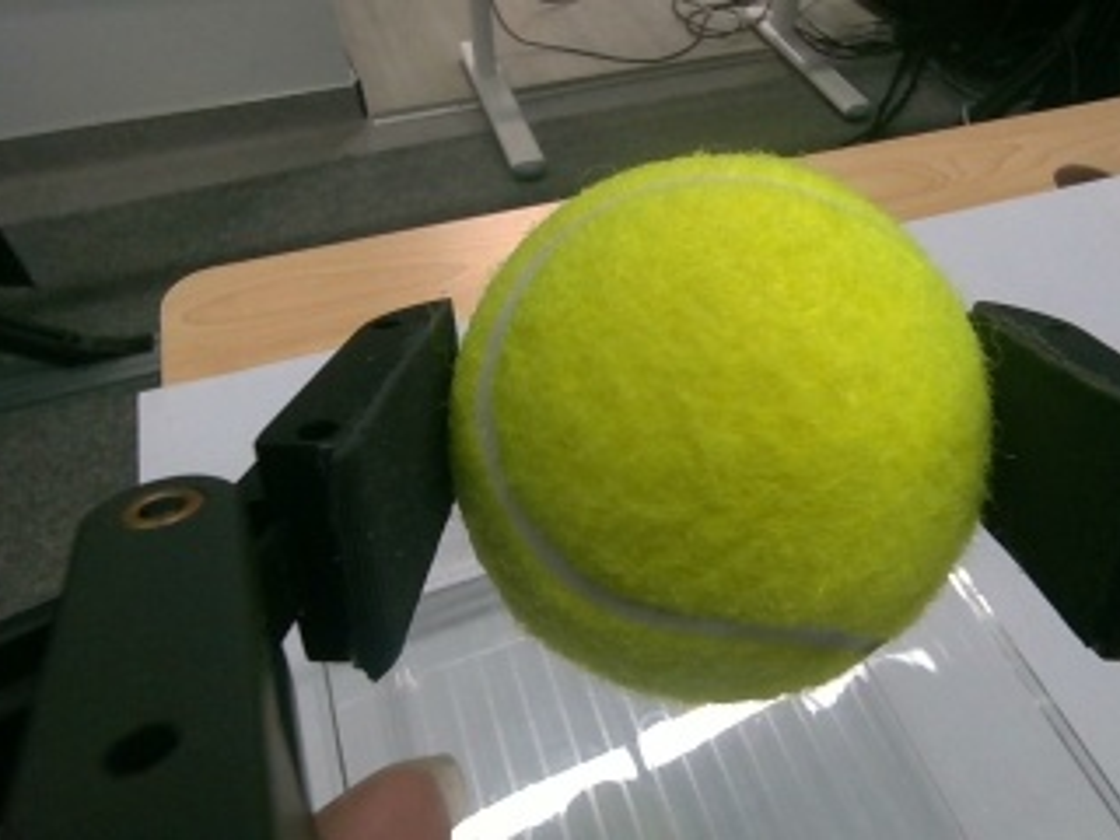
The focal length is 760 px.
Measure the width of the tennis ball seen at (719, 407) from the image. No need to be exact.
It's about 7 cm across.
